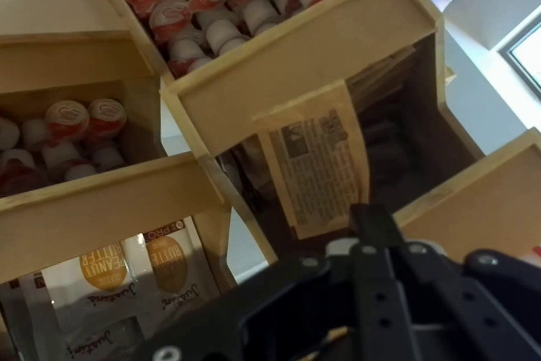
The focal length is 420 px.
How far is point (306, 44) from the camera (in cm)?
25.3
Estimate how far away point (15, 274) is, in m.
0.240
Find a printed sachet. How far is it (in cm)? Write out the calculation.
Location: (318, 162)
Endpoints: (272, 179), (364, 146)
Size in pixels = √((364 − 272)² + (179 − 146)²) = 98 px
True size ≈ 4.2 cm
Distance from the camera = focal length × true size ÷ size in pixels = 420 × 4.2 ÷ 98 = 18.0 cm
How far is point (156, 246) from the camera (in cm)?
34.3
